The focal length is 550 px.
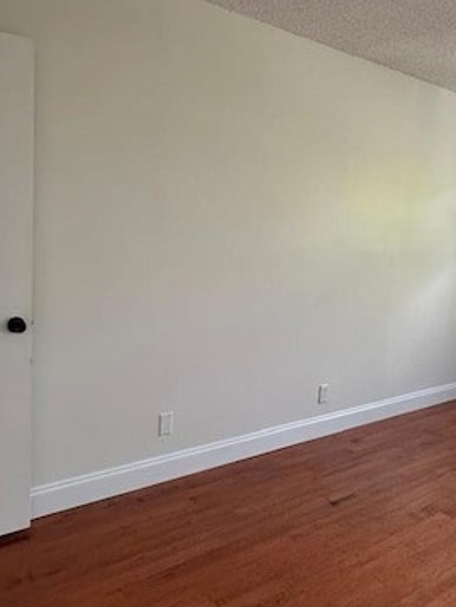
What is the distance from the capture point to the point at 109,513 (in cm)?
276

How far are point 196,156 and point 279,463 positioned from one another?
1831 millimetres

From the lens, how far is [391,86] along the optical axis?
367 centimetres

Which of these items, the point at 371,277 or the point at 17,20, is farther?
the point at 371,277

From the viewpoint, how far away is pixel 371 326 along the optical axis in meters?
3.90

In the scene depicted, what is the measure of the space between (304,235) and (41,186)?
1.57m

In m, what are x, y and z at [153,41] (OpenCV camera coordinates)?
(-0.34, -1.27, 2.71)

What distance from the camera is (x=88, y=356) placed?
2769 mm

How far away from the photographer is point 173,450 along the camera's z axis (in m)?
3.10

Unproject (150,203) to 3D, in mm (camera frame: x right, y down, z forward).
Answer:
(-362, -503, 2820)

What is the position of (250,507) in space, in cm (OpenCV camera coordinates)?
(14, 101, 280)

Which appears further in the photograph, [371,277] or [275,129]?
[371,277]

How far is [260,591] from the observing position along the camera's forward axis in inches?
85.9

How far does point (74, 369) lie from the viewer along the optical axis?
274cm

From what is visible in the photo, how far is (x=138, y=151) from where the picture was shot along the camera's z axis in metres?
2.75

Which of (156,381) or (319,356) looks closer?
(156,381)

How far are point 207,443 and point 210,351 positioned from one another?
54 cm

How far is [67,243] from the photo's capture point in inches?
104

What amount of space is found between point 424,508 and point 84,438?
1749 millimetres

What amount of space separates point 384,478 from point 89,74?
103 inches

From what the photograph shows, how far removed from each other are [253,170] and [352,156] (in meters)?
0.84

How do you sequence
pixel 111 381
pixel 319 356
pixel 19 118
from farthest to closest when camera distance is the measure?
1. pixel 319 356
2. pixel 111 381
3. pixel 19 118

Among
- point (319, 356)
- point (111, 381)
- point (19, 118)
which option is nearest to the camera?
point (19, 118)
